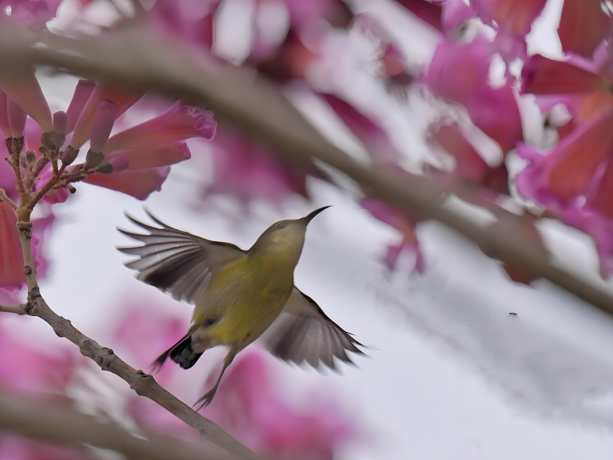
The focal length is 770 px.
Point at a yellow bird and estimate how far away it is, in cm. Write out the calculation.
Pixel: (239, 295)
Endpoints: (119, 229), (359, 350)
Apparent size = √((359 − 119)² + (350 − 229)²) = 269 px
Physical size ≈ 10.5 cm
Depth = focal length × physical size ÷ apparent size = 770 × 10.5 ÷ 269 = 30.1 cm
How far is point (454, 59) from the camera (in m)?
0.346
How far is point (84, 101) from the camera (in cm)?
27.0
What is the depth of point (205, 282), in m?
0.304
